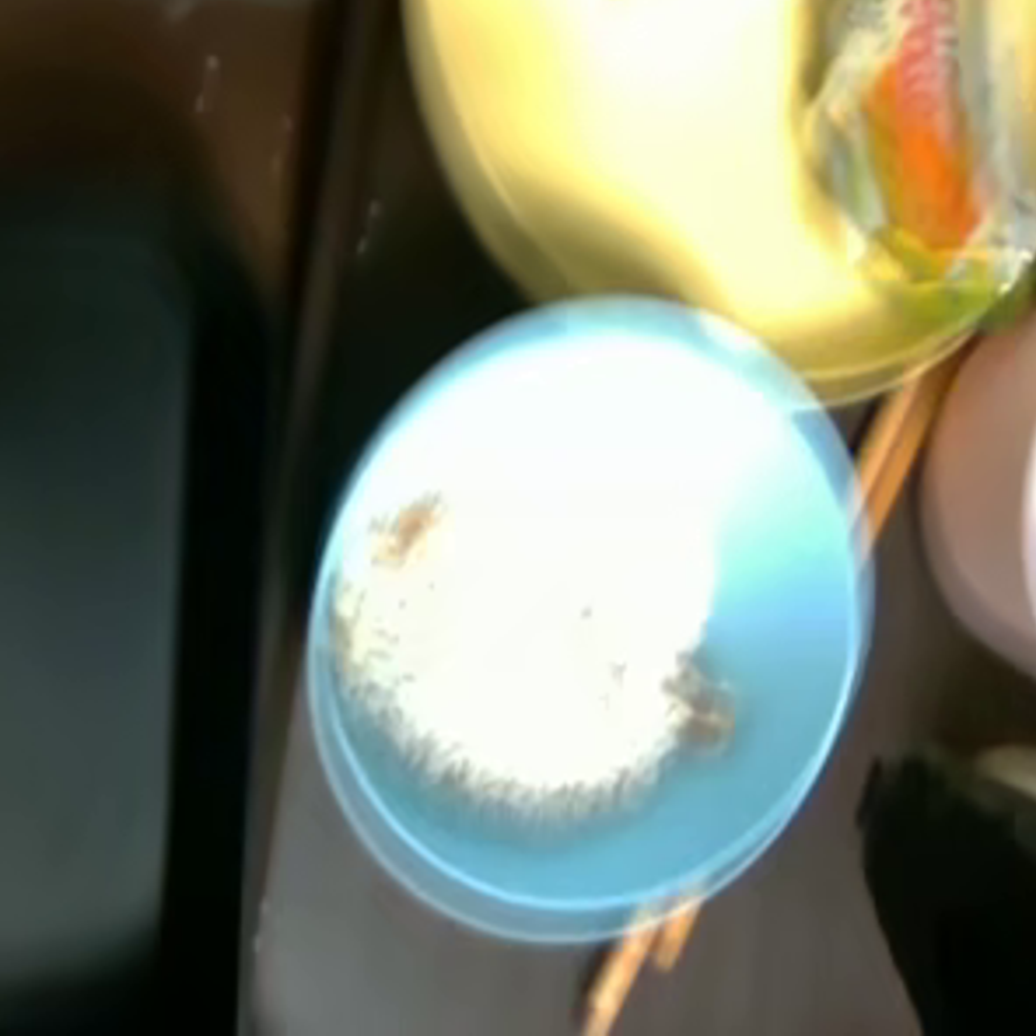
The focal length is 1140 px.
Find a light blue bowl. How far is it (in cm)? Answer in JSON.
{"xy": [610, 386], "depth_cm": 24.0}
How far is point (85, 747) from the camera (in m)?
0.24
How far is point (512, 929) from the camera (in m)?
0.24
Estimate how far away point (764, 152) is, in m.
0.28
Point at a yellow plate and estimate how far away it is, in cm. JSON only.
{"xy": [603, 71], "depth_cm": 26.8}
